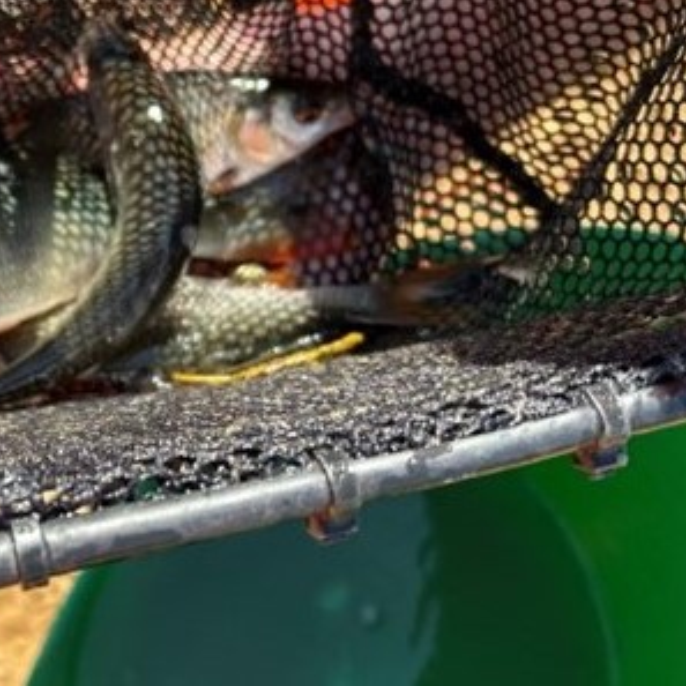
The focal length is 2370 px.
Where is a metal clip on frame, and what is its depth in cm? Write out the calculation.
Pixel: (608, 433)
Edge pixels: (601, 476), (613, 384)
Span in the image = √((613 − 601)² + (476 − 384)²) = 93 px
Real span ≈ 2.3 cm
Depth = focal length × real span / span in the image = 2370 × 2.3 / 93 = 58.6 cm
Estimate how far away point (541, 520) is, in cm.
74.6
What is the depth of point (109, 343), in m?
0.754
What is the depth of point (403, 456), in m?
0.571
